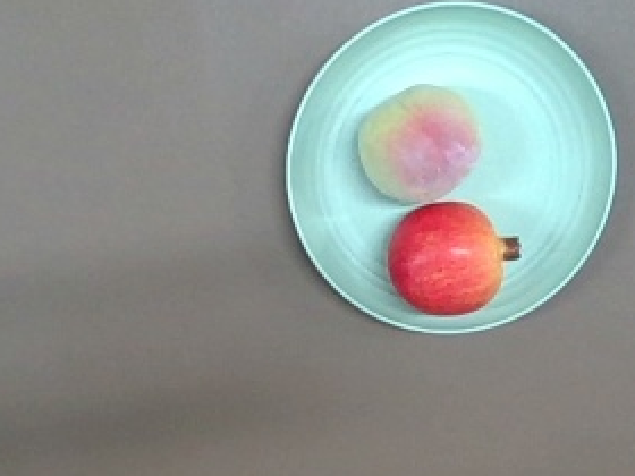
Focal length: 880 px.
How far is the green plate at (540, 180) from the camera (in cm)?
59.9
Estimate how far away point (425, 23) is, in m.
0.582
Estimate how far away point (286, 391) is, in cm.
66.0
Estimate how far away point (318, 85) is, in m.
0.588
